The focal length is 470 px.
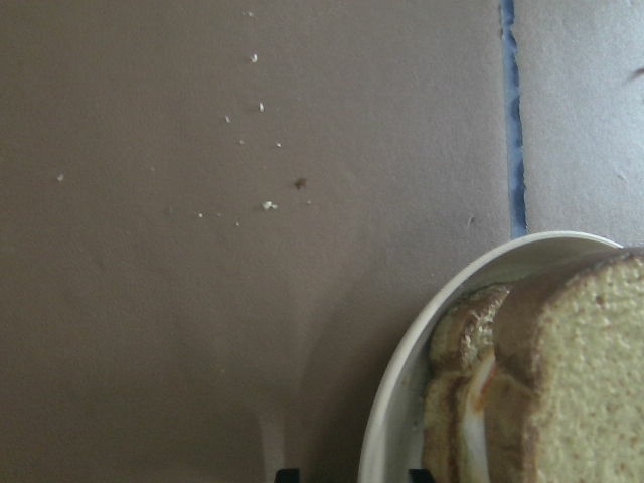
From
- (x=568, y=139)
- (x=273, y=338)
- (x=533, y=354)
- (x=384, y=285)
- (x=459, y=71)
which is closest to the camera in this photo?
(x=533, y=354)

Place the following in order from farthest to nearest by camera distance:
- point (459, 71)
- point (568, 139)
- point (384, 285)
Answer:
point (568, 139) > point (459, 71) > point (384, 285)

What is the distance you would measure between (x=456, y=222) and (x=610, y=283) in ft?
0.241

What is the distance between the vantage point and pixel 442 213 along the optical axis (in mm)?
209

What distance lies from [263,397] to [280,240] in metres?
0.058

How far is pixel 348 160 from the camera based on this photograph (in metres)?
0.194

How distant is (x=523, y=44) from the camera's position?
24.0 cm

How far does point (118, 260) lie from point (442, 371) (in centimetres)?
12.3

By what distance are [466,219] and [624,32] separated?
171mm

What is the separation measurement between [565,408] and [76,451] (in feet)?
0.492

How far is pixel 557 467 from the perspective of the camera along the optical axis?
0.445 feet

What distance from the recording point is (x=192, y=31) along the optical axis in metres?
0.174

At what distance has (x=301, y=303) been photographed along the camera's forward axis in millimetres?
179

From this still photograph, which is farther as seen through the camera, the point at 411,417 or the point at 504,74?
the point at 504,74

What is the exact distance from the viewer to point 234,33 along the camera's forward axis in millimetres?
180

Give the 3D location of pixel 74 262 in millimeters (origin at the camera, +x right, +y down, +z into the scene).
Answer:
(-80, 6, 151)

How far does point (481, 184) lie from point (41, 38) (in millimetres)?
185

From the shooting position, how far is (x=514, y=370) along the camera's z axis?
146mm

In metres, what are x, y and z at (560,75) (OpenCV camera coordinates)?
(0.127, -0.089, 0.249)

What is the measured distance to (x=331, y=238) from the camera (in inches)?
7.35

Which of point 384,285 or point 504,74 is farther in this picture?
point 504,74

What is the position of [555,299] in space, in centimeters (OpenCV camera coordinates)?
(7.2, 1.7, 14.4)

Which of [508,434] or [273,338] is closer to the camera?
[508,434]
